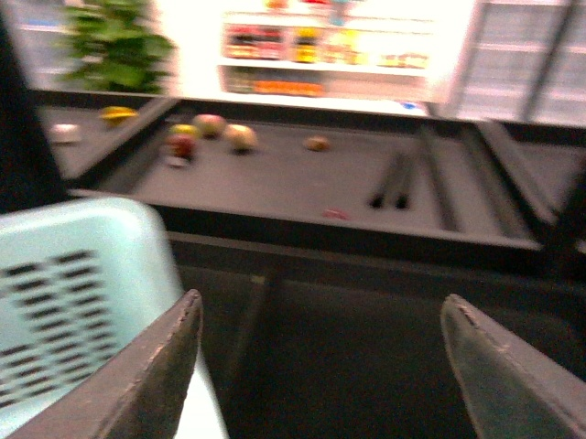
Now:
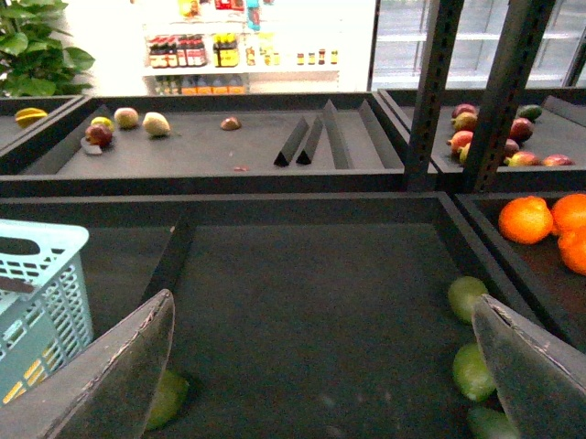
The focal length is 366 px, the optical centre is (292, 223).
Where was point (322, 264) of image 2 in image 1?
[433, 360]
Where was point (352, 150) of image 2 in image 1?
[459, 199]
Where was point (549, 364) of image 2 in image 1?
on the gripper
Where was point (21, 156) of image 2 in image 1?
[108, 165]
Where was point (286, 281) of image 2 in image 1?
[391, 379]
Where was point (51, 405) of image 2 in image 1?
on the gripper
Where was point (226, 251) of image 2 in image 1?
[320, 322]
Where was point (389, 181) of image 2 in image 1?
[513, 256]
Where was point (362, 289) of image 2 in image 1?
hidden
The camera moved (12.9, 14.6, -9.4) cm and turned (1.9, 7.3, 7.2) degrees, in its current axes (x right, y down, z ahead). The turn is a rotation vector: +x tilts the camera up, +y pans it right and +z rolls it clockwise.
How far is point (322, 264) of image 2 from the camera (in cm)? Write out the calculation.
In image 1: (433, 360)
Lens distortion: small
Corrected for the turn = (433, 360) rotated by (-1.9, -7.3, -7.2) degrees = (399, 352)
Disparity in y = 352 - 264 = 88 px
Pixels from centre = 352 - 223 = 129 px
Depth = (focal length * move down - pixels from centre * move ahead) / disparity = (366 * 14.6 - 129 * (-9.4)) / 88 = (5343.6 - (-1212.6)) / 88 = 6556.2 / 88 = 74.5 cm
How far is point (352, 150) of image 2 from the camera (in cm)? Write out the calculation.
In image 1: (459, 199)
Lens distortion: small
Corrected for the turn = (459, 199) rotated by (-1.9, -7.3, -7.2) degrees = (402, 195)
Disparity in x = 402 - 352 = 50 px
Pixels from centre = 402 - 292 = 110 px
Depth = (focal length * move right - pixels from centre * move ahead) / disparity = (366 * 12.9 - 110 * (-9.4)) / 50 = (4721.4 - (-1034)) / 50 = 5755.4 / 50 = 115.1 cm
